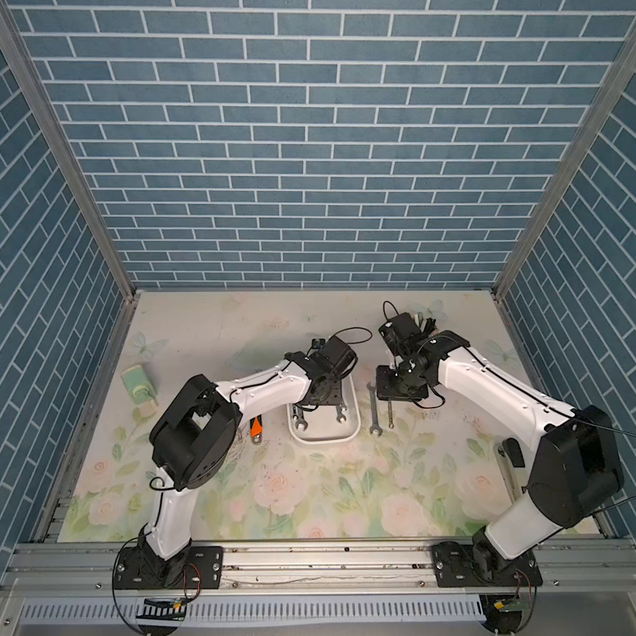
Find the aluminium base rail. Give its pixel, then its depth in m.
(385, 570), 0.763 m
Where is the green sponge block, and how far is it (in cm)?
(138, 385), 93.5 cm
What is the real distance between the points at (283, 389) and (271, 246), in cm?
62.5
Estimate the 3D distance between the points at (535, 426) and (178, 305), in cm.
100.1
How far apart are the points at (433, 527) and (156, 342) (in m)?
0.83
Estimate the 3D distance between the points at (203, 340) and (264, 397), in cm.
58.3
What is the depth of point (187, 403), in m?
0.53
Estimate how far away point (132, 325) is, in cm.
115.1
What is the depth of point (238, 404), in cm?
53.0
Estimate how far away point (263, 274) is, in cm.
122.7
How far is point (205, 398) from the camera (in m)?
0.55
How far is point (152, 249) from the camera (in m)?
1.15
